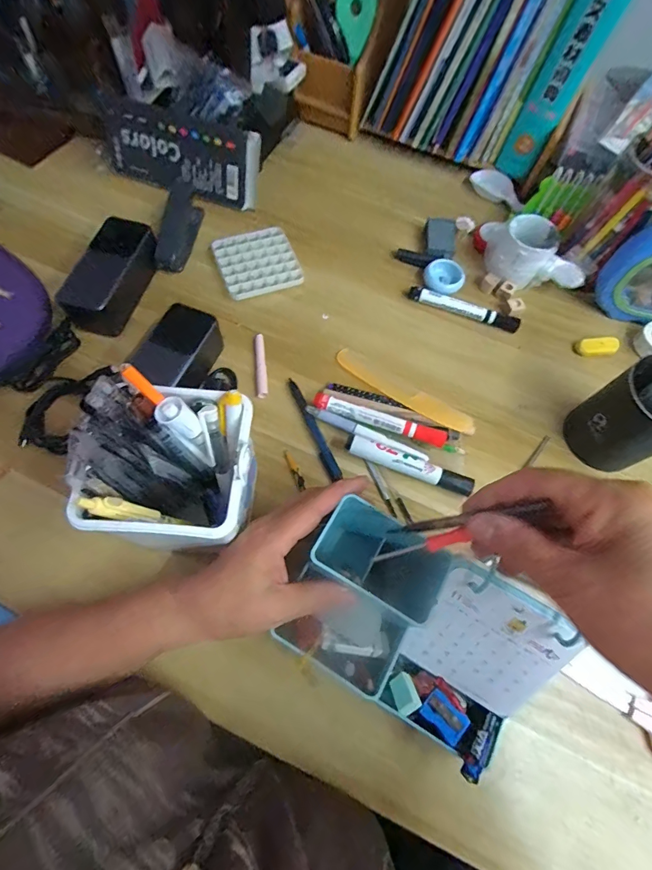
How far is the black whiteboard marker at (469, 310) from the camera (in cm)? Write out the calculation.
Opposite edges: (407, 290), (520, 327)
Actual span across the view ~ 14.5 cm
Apparent span = sqrt((520 - 407)**2 + (327 - 290)**2) = 119 px
Focal length ~ 410 px
Distance from the camera = focal length * actual span / apparent span = 410 * 14.5 / 119 = 50.0 cm
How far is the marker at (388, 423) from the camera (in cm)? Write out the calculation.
Opposite edges: (314, 398), (447, 441)
Actual span across the view ~ 14.4 cm
Apparent span = sqrt((447 - 314)**2 + (441 - 398)**2) = 140 px
Distance from the camera = focal length * actual span / apparent span = 410 * 14.4 / 140 = 42.2 cm
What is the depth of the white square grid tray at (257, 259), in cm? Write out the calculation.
Opposite edges: (218, 273), (295, 252)
Actual span across the view ~ 10.0 cm
Apparent span = sqrt((295 - 218)**2 + (273 - 252)**2) = 80 px
Distance from the camera = focal length * actual span / apparent span = 410 * 10.0 / 80 = 51.2 cm
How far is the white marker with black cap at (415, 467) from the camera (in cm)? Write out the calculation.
Opposite edges: (346, 442), (472, 490)
Actual span across the view ~ 13.4 cm
Apparent span = sqrt((472 - 346)**2 + (490 - 442)**2) = 135 px
Distance from the camera = focal length * actual span / apparent span = 410 * 13.4 / 135 = 40.7 cm
